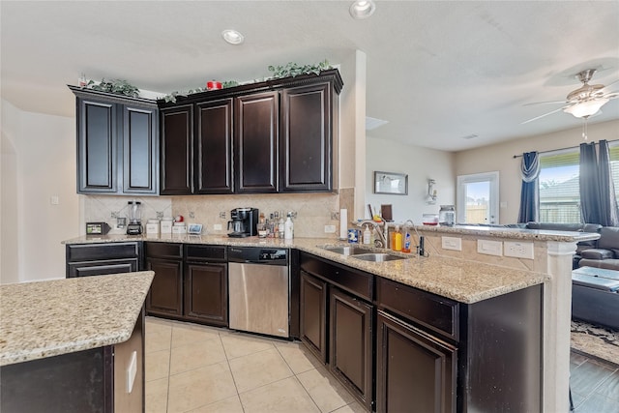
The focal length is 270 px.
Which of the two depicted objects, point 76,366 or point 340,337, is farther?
point 340,337

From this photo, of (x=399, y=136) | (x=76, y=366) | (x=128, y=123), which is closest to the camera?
(x=76, y=366)

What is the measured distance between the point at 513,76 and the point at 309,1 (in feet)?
8.71

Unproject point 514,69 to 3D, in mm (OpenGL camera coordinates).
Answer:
(2275, 1527, -2947)

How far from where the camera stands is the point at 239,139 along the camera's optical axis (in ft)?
9.59

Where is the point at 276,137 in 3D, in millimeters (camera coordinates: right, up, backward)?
(-351, 723, -2789)

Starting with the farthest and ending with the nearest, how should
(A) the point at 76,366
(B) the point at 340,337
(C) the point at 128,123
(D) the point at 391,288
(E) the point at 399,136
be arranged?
1. (E) the point at 399,136
2. (C) the point at 128,123
3. (B) the point at 340,337
4. (D) the point at 391,288
5. (A) the point at 76,366

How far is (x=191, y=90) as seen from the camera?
327 cm

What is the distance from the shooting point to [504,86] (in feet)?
11.0

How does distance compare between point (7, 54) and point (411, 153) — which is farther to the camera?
point (411, 153)

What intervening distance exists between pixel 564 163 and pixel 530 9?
4.65 metres

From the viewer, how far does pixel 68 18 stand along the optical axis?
2139 millimetres

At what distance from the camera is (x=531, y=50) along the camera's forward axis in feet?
8.49

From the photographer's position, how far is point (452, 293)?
1.11 metres

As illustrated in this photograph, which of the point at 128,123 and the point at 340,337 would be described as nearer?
the point at 340,337

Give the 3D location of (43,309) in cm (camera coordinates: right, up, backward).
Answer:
(-88, -34, -88)

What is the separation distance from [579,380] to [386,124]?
4.13m

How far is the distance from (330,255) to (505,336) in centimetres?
106

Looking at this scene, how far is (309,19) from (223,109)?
1.33 metres

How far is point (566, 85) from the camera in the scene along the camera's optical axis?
10.9 ft

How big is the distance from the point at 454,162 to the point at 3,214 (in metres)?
9.02

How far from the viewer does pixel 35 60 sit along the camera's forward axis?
2.72 metres

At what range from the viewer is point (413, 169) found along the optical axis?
6.43 m
